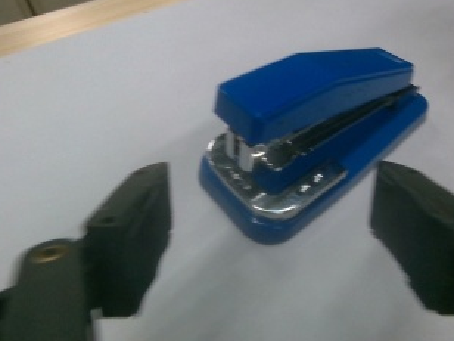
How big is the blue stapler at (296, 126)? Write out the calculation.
Actual size ≈ 11.3 cm
Opposite edges: (214, 197), (384, 50)
Size in the image = √((384 − 214)² + (197 − 50)²) = 225 px
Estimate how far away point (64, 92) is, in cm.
19.8
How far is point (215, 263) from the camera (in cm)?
13.0
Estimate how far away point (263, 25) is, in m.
0.26
